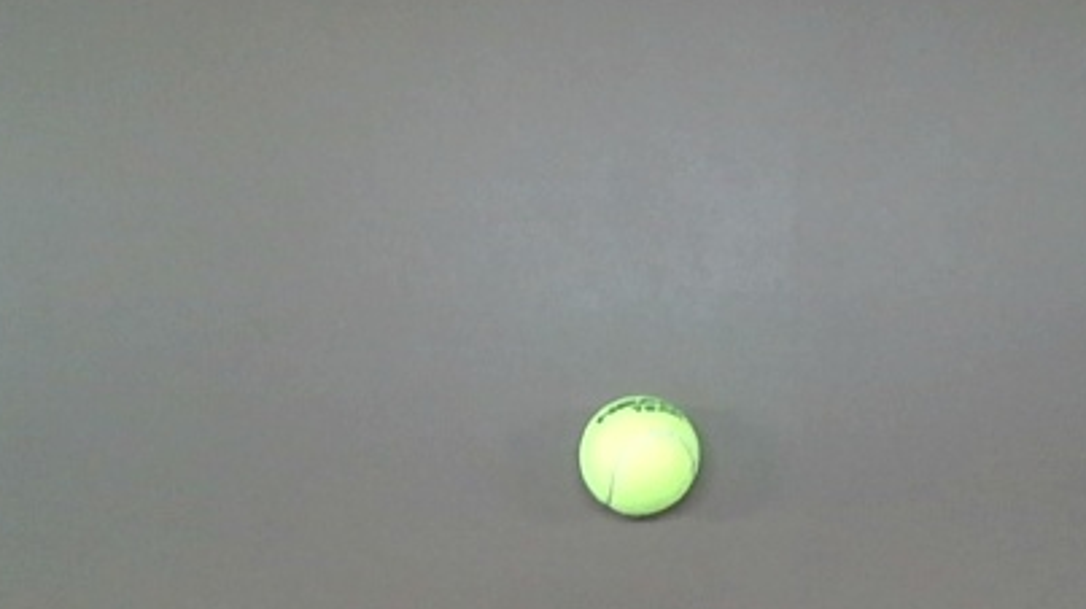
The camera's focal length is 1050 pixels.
(1) Quick one: depth of the tennis ball at x=640, y=454 (mm)? Don't use digits.
Solution: Five hundred sixty-two millimetres
(2) Could you tell me the width of the tennis ball at x=640, y=454 (mm)? Don't use digits.
Solution: Sixty-five millimetres
